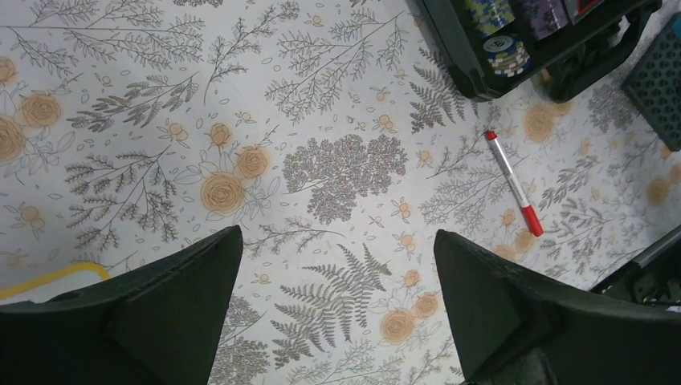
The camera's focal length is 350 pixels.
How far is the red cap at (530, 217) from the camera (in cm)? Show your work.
Actual size ≈ 3.9 cm
Edges: (525, 207), (539, 235)
Size in the image = √((539 - 525)² + (235 - 207)²) = 31 px
Depth = focal length · actual size / size in the image = 350 · 3.9 / 31 = 44.0 cm
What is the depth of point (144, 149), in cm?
30.8
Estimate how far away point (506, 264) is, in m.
0.102
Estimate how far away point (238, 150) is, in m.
0.329
